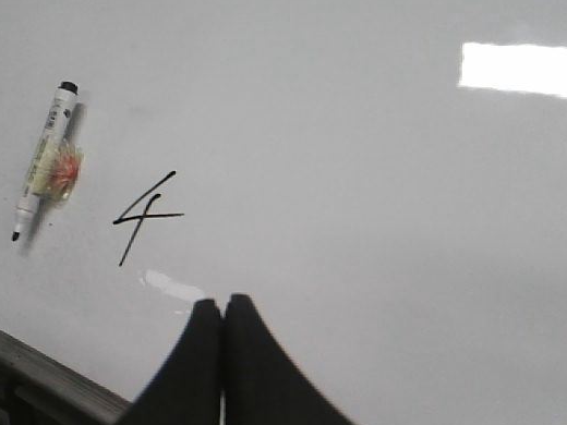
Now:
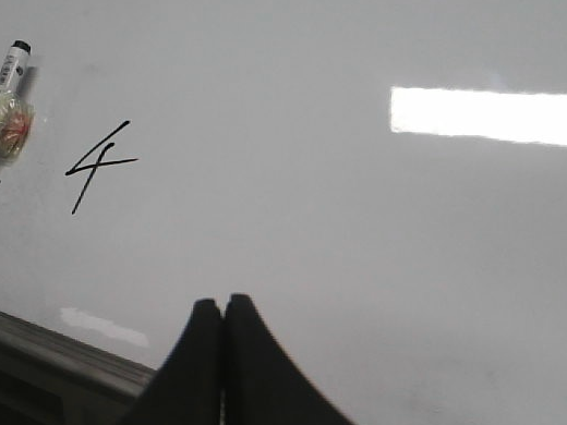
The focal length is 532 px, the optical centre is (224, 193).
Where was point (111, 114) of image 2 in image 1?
[157, 163]
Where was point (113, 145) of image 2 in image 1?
[160, 196]
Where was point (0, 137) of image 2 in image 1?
[50, 183]
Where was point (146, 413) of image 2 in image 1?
on the gripper
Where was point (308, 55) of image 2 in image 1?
[361, 114]
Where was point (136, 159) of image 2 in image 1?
[182, 214]
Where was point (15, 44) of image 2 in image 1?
[62, 85]
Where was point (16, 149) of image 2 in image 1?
[66, 193]
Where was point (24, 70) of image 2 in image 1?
[72, 111]
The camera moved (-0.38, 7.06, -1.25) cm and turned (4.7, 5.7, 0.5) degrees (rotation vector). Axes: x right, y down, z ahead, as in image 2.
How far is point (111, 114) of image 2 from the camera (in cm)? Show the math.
Match in image 1: (157, 163)
Lens distortion: small
Corrected for the turn = (157, 163) rotated by (-4.7, -5.7, -0.5) degrees = (102, 207)
Disparity in y = 207 - 114 = 93 px
Pixels from centre = 207 - 193 = 14 px
Depth = (focal length · move down - pixels from centre · move ahead) / disparity = (532 · 7.06 - 14 · (-1.25)) / 93 = (3755.92 - (-17.5)) / 93 = 3773.42 / 93 = 40.6 cm
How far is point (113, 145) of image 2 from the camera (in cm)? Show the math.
Match in image 1: (160, 196)
Lens distortion: small
Corrected for the turn = (160, 196) rotated by (-4.7, -5.7, -0.5) degrees = (105, 241)
Disparity in y = 241 - 145 = 96 px
Pixels from centre = 241 - 193 = 48 px
Depth = (focal length · move down - pixels from centre · move ahead) / disparity = (532 · 7.06 - 48 · (-1.25)) / 96 = (3755.92 - (-60)) / 96 = 3815.92 / 96 = 39.7 cm
